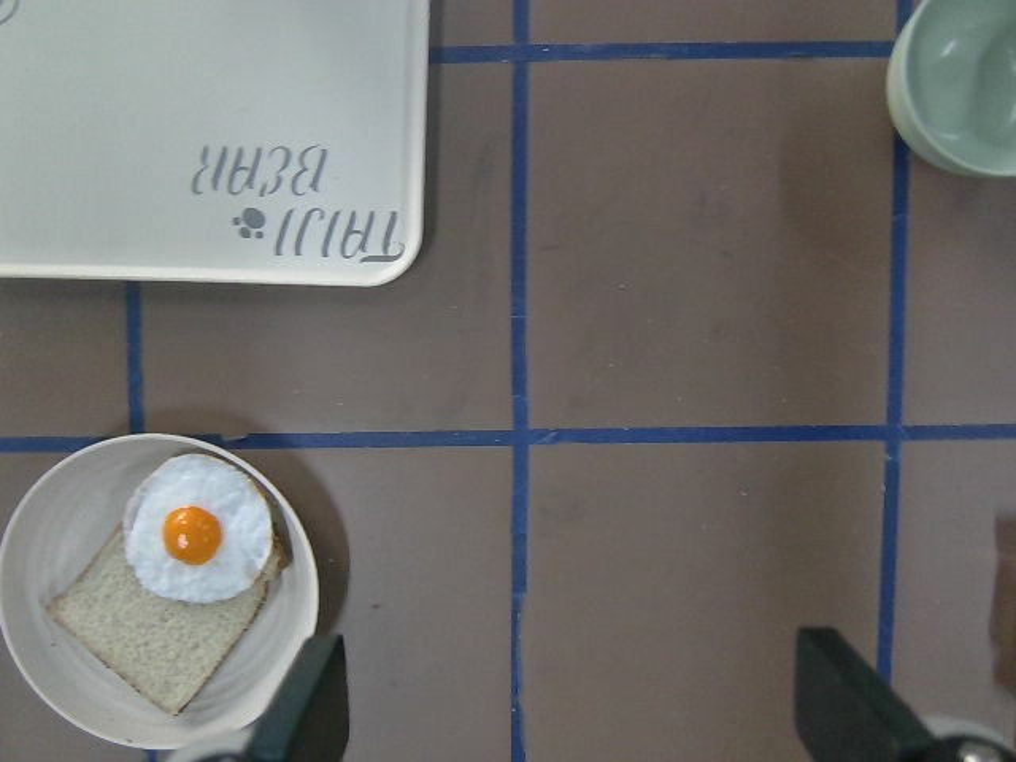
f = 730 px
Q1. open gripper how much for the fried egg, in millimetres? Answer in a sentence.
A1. I'd say 89 millimeters.

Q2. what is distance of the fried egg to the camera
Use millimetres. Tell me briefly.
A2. Estimated at 441 millimeters.

